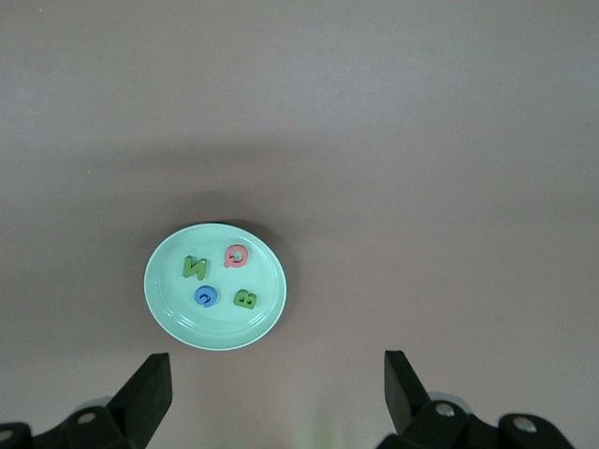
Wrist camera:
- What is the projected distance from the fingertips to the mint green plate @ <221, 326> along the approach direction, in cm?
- 37.1 centimeters.
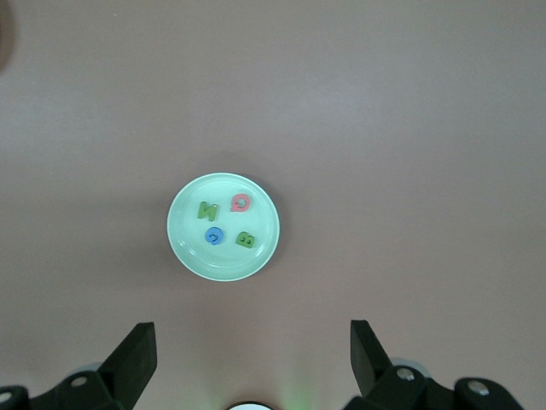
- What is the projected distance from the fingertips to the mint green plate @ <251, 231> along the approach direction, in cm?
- 44.0 centimeters.
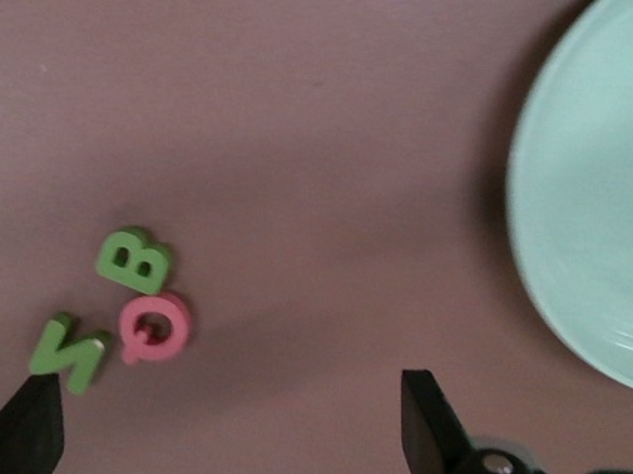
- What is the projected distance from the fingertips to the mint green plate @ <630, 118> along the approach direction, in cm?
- 8.8 centimeters.
